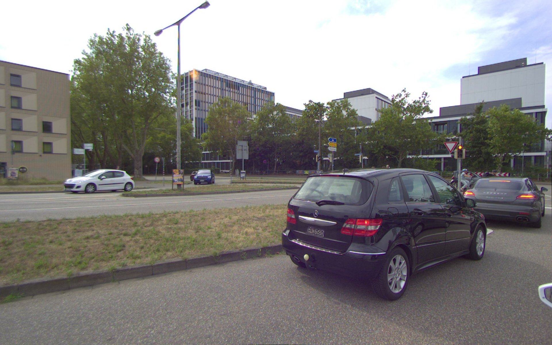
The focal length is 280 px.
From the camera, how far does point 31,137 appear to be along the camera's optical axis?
38143 mm

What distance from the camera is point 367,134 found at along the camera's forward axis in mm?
43655

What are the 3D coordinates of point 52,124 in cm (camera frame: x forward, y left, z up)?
(3980, 3175, 674)

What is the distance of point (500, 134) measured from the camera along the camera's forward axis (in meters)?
34.8

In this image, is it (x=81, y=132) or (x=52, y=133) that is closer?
(x=52, y=133)

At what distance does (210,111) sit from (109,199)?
51.3 meters

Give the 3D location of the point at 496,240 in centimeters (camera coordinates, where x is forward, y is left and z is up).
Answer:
(640, -494, -143)

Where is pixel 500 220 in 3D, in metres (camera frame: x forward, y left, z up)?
(8.89, -6.98, -1.38)

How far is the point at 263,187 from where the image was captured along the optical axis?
20107 mm

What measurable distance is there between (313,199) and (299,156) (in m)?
49.4

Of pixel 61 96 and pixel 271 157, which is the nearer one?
pixel 61 96

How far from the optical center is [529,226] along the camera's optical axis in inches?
313

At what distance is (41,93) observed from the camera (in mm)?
38775

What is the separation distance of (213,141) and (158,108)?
2320cm

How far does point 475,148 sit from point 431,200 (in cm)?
4376

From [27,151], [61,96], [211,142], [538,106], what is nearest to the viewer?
[27,151]

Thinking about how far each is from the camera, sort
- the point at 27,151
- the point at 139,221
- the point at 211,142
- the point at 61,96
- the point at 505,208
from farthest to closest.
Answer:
the point at 211,142, the point at 61,96, the point at 27,151, the point at 505,208, the point at 139,221

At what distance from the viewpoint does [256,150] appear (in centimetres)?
5886

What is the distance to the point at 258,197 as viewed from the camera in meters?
13.3

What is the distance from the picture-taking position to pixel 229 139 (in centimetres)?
6386

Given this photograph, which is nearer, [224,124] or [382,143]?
[382,143]

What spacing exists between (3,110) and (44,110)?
414 centimetres

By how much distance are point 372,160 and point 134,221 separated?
147 ft
